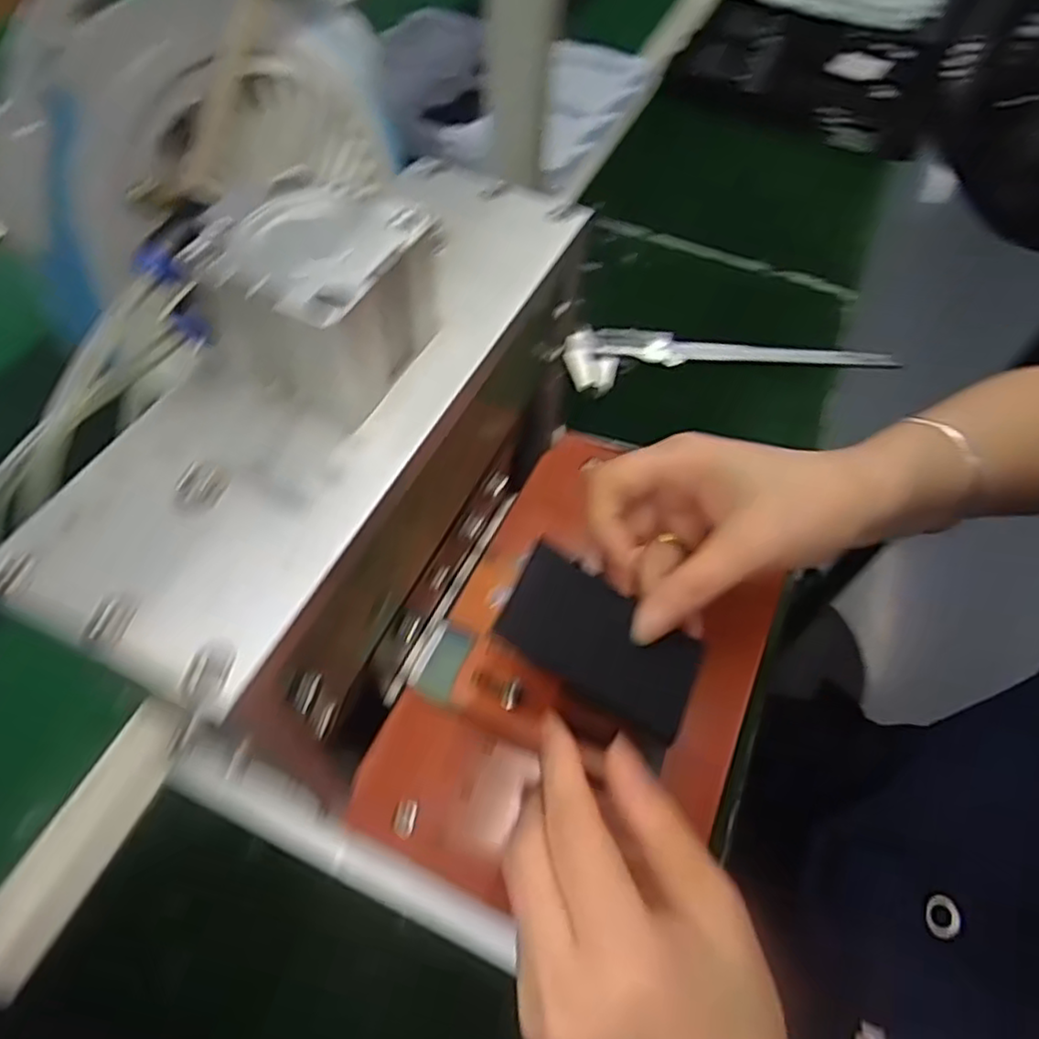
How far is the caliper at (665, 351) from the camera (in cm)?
59.4
